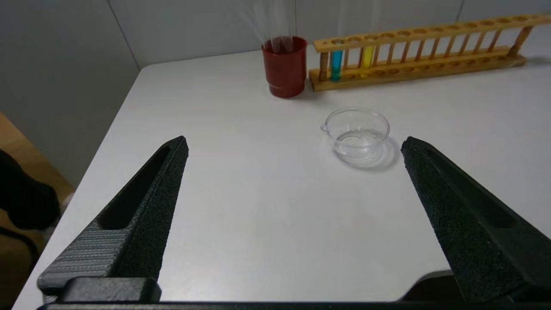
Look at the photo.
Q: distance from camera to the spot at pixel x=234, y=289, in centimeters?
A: 28.6 centimeters
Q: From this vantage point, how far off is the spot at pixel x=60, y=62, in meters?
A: 0.695 meters
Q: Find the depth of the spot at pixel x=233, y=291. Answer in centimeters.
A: 28.6 centimeters
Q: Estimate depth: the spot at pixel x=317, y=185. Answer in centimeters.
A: 37.0 centimeters
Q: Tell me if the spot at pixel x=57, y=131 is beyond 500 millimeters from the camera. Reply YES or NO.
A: YES
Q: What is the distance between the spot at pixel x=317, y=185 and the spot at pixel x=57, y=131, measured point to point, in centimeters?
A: 87.7 centimeters
